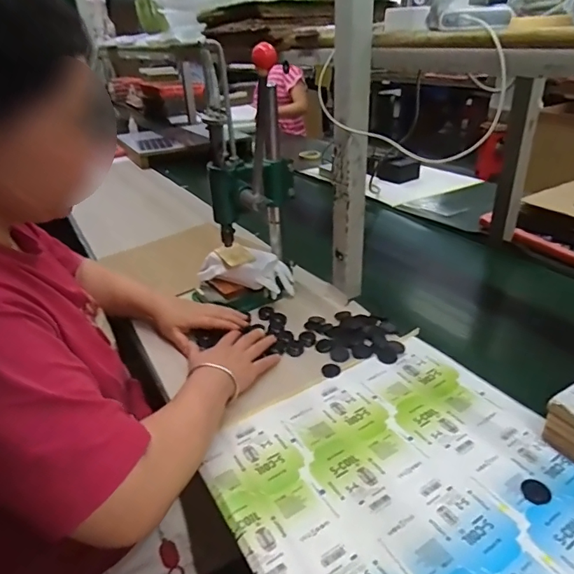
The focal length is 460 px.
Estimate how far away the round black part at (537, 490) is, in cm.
49.6
